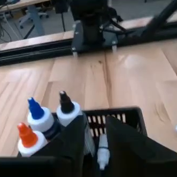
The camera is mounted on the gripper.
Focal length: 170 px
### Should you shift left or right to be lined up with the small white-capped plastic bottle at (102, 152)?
right

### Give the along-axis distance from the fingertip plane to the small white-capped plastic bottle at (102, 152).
around 9.3 centimetres

